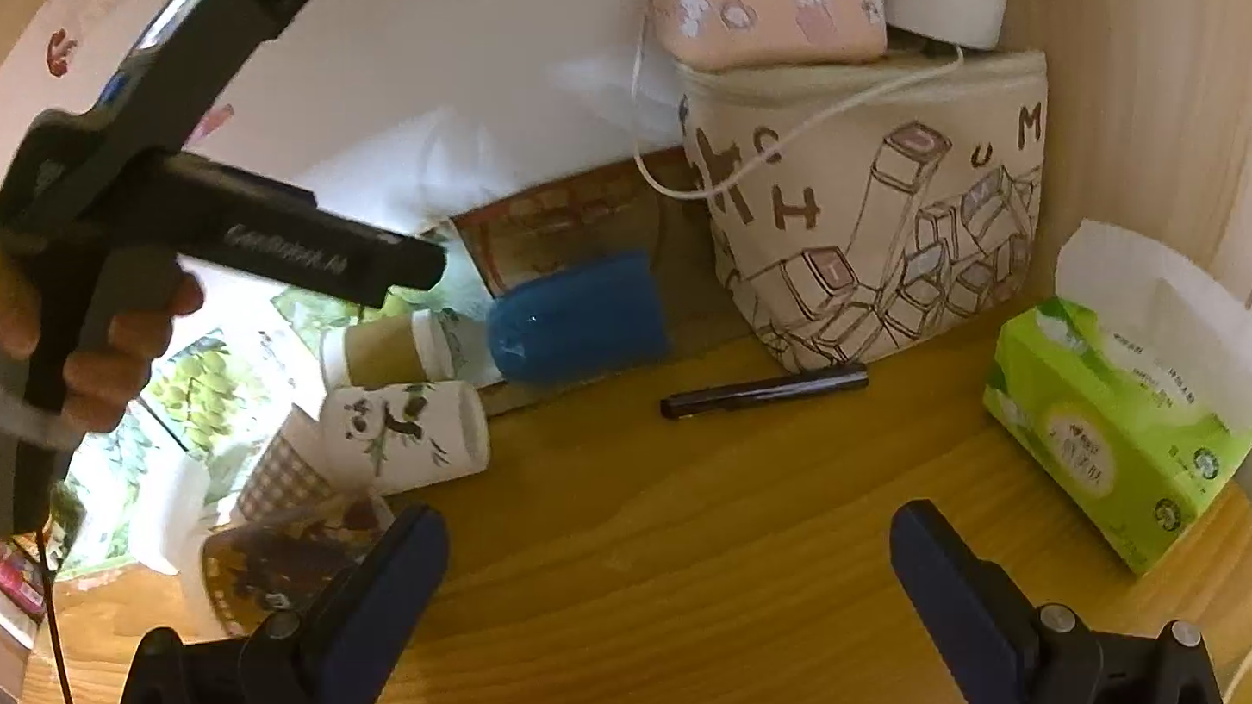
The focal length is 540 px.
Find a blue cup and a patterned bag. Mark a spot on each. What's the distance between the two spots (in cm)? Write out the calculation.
Blue cup: pixel (588, 321), depth ≈ 30.6 cm
Patterned bag: pixel (886, 227), depth ≈ 24.1 cm
Gap across the image ≈ 15.8 cm
Depth gap = 30.6 - 24.1 = 6.5 cm
Total distance = √(gap across the image² + depth gap²) = √(15.8² + 6.5²) = 17.1 cm
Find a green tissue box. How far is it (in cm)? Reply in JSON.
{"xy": [1116, 426], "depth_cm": 15.6}
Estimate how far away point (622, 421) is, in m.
0.301
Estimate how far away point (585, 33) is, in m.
0.276
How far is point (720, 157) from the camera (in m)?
0.256
